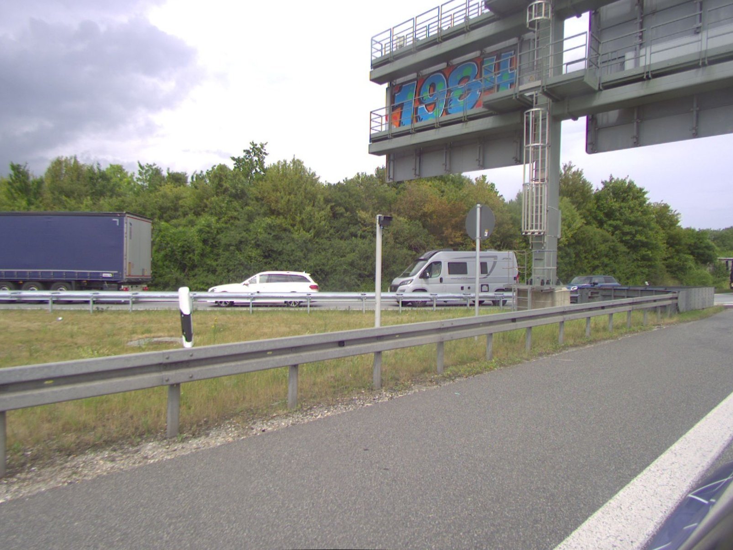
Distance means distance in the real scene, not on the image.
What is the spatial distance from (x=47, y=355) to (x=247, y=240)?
19.4 metres

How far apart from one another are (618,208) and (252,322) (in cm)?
3565

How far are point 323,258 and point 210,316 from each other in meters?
14.0

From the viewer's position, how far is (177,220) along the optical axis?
2900 centimetres

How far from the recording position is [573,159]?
39.1 metres

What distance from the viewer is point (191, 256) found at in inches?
1059

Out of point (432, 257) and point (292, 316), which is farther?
point (432, 257)

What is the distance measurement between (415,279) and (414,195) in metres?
15.0

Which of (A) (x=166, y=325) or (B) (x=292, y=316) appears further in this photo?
(B) (x=292, y=316)

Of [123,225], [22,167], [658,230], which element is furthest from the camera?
[658,230]

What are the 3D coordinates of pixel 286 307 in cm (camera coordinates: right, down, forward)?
(-328, 126, 1831)

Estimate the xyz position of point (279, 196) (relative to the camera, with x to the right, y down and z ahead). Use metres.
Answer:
(-5.51, -4.72, 28.17)

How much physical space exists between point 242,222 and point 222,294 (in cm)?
1301

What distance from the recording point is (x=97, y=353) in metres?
8.21

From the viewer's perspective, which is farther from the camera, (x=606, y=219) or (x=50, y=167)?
(x=606, y=219)

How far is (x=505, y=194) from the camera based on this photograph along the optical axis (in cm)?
3308

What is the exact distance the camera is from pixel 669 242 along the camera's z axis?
4376 cm

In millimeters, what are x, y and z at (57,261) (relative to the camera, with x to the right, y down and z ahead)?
(-13714, -601, 19310)

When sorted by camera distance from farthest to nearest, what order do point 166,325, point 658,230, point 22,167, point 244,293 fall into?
point 658,230, point 22,167, point 244,293, point 166,325

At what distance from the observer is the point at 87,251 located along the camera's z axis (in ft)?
63.5

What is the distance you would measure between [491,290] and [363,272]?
9525 mm

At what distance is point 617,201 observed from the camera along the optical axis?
38.2 meters

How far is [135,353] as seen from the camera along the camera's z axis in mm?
8446
